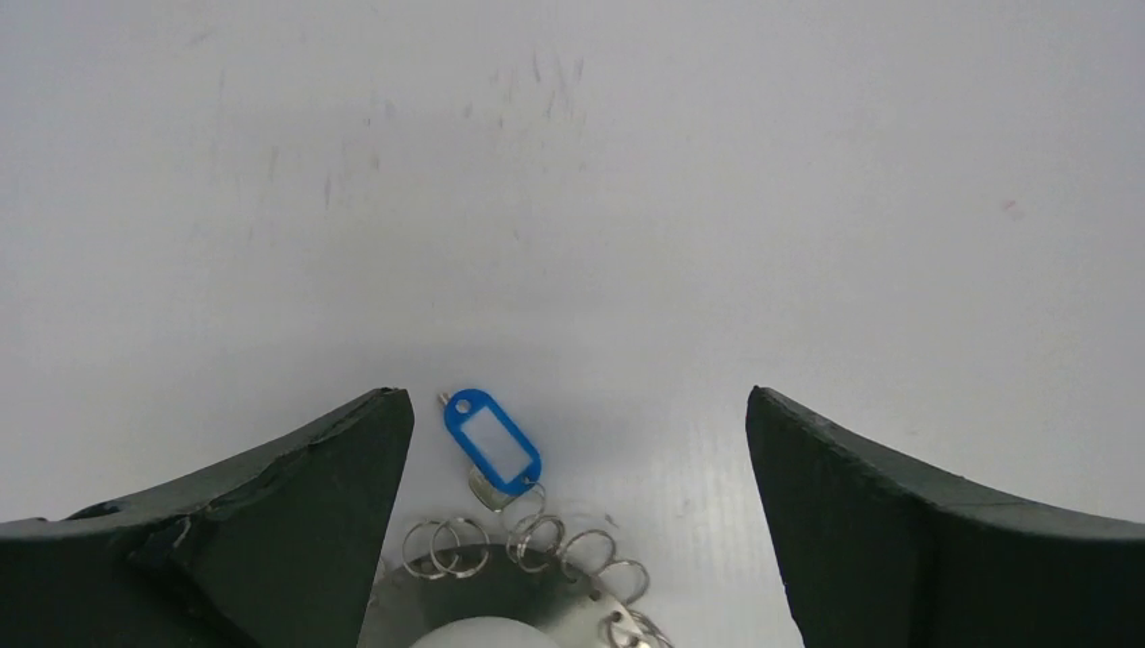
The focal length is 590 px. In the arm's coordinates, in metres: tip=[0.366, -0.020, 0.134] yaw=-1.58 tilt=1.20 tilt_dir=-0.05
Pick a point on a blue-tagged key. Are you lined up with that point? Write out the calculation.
Blue-tagged key: at (502, 452)
Where the gripper would land, going straight down: (553, 451)
Error right in the image ≈ -0.021 m
Error up in the image ≈ -0.001 m
Image right, in the arm's axes = (cos(yaw), sin(yaw)) = (cos(-1.58), sin(-1.58)) = (-0.009, -1.000)
Image up, in the arm's axes = (-sin(yaw), cos(yaw)) = (1.000, -0.009)
Move = error right × image right + error up × image up = -0.021 × (-0.009, -1.000) + (-0.001) × (1.000, -0.009) = (-0.001, 0.021) m
Goal = tip + move = (0.366, -0.020) + (-0.001, 0.021) = (0.365, 0.001) m
Distance to move = √((-0.001)² + 0.021²) = 0.021 m
Lined up (within 0.02 m)? 0.021 ≥ 0.02, so no
